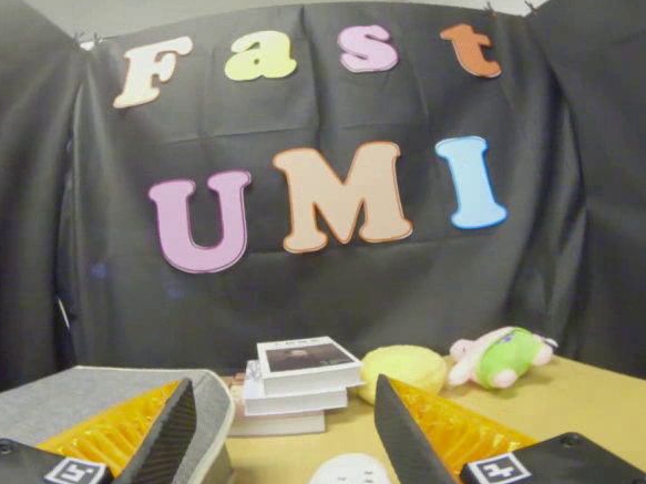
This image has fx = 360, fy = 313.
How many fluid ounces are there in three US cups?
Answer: Three US cups is 24 US fluid ounces.
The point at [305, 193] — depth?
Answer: 1001 mm.
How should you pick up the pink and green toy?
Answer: Gently, around its middle
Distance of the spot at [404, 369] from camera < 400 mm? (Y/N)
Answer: N.
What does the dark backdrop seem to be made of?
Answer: Fabric
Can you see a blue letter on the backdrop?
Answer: Yes, the letter I
